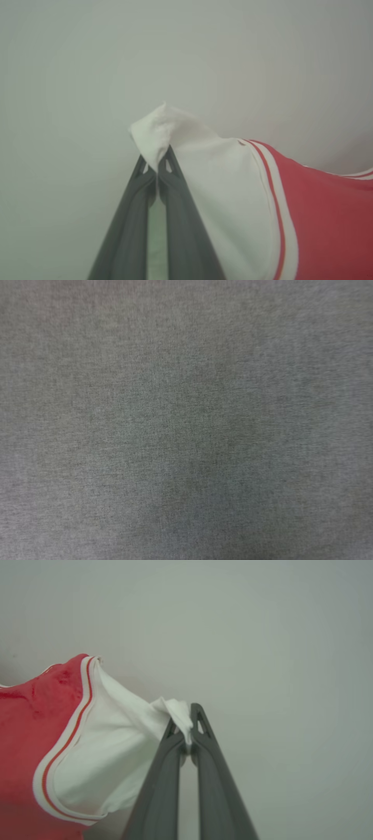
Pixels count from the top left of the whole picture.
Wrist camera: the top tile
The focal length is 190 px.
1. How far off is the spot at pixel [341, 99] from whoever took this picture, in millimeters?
324 millimeters.
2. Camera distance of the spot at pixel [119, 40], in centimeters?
21.6 centimeters.
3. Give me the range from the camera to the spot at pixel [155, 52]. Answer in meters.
0.223 meters.
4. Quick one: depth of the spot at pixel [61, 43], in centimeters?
20.3 centimeters.
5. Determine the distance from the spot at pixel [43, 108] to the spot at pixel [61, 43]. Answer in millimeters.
80 millimeters.
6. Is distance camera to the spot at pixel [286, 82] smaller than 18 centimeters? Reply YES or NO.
NO.
